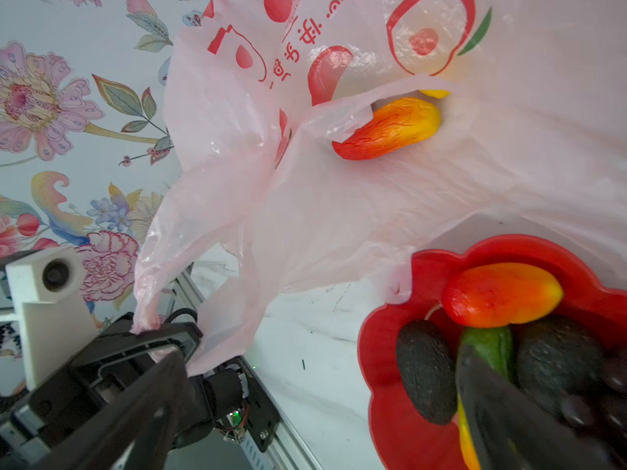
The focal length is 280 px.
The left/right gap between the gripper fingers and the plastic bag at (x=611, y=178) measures 23.4 cm to the right.
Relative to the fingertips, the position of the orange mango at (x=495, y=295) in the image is higher.
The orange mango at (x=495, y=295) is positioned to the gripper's right.
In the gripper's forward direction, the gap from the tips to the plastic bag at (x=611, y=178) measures 14.1 cm.
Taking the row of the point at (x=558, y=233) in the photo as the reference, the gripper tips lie below it.
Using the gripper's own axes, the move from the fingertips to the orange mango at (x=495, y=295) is 13.6 cm to the right, 6.1 cm down and 9.7 cm forward.
